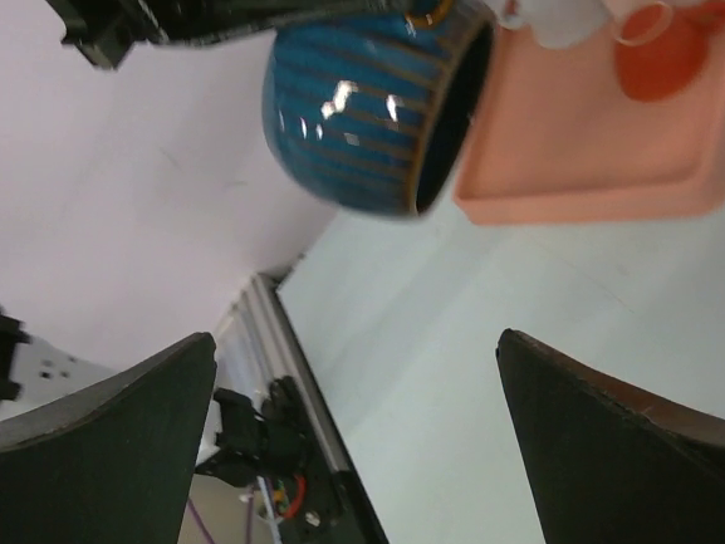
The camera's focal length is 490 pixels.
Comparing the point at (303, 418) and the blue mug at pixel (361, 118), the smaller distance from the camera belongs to the blue mug at pixel (361, 118).
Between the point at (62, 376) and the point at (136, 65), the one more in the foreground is the point at (62, 376).
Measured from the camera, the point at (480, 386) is 45.4 cm away.
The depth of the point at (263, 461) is 52.0 cm.
